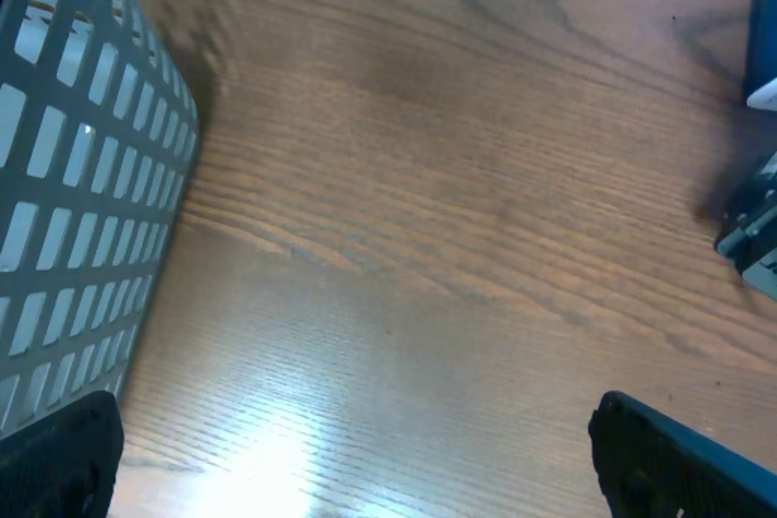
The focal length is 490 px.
Question: What's the fingertip-to-target distance if the target is the grey lattice basket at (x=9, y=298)?
Answer: approx. 162mm

